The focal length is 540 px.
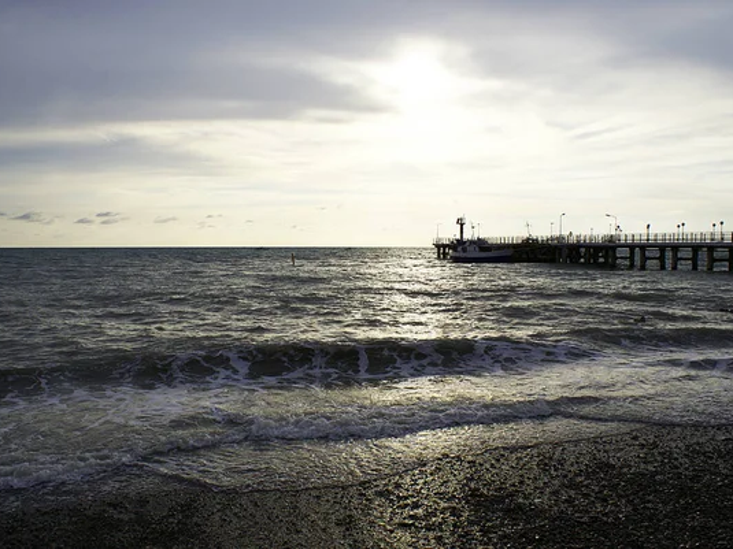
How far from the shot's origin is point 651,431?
9.05m

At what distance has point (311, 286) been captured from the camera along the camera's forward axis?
4658cm

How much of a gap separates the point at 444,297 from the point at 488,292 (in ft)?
15.9

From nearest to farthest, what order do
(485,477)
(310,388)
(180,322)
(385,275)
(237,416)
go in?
(485,477) < (237,416) < (310,388) < (180,322) < (385,275)

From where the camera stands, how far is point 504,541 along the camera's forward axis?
5.58 meters

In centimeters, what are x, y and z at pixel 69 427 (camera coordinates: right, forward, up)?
(-538, 979, -278)

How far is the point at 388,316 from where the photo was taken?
86.7 feet

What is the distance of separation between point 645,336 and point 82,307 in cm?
2726

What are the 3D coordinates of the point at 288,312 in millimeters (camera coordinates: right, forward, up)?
(-4049, 27999, -1999)

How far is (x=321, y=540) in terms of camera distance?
575 centimetres

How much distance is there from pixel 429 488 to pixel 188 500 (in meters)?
3.03

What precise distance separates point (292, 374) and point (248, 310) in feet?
48.5

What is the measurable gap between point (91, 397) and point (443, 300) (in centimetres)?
2660

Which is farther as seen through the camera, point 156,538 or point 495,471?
point 495,471

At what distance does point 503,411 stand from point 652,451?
2.82 meters

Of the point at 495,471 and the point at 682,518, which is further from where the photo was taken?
the point at 495,471

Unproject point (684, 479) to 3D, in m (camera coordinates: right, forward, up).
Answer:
(4.17, 7.07, -2.70)

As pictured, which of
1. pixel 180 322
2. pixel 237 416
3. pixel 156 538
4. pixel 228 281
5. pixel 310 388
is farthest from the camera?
pixel 228 281

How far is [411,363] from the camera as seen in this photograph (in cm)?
1606

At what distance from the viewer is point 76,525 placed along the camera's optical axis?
614 centimetres

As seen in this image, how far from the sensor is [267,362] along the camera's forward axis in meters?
16.2

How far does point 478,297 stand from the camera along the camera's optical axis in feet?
122

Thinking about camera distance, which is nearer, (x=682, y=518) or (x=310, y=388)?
(x=682, y=518)
